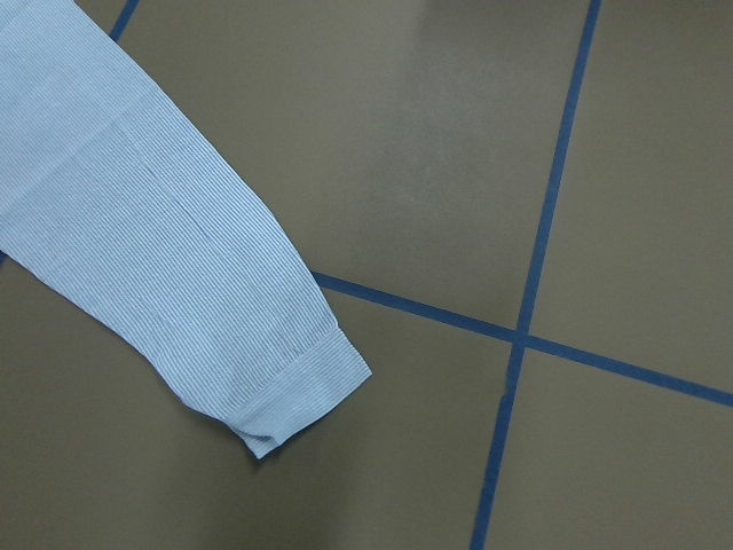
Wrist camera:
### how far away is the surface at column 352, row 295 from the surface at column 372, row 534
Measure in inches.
That's roughly 6.7 in.

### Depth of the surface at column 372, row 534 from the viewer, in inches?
That's 14.4 in.

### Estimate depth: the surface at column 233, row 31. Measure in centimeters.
About 46.8 cm.

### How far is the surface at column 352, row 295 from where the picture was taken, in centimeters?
Looks like 41.1 cm.

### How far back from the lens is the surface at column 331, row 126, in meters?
Somewhere near 0.448 m.

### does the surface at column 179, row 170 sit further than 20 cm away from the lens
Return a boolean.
true

